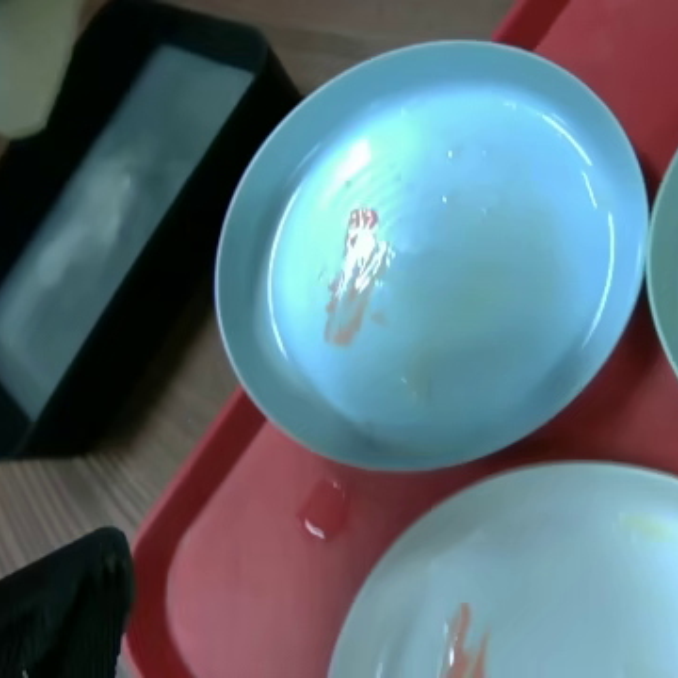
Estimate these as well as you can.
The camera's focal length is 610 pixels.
What would you say the width of the turquoise plate near (434,245) is in centimetres? Answer in JSON.
Answer:
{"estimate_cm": 18.2}
In this picture, how far from the camera is the white plate near (575,547) in centimetres? Answer in JSON.
Answer:
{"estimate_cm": 21.2}
Looking at this photo, what's the depth of the red tray near (249,586) in centimetres? Answer in JSON.
Answer:
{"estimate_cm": 26.6}
Using depth, how far is the red tray near (249,586) from the turquoise plate near (434,245) in centimetres? Answer in JSON.
Answer:
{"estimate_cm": 16.9}
What's the range from the camera to the turquoise plate near (434,245) in centimetres? Answer in JSON.
Answer:
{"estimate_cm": 26.4}
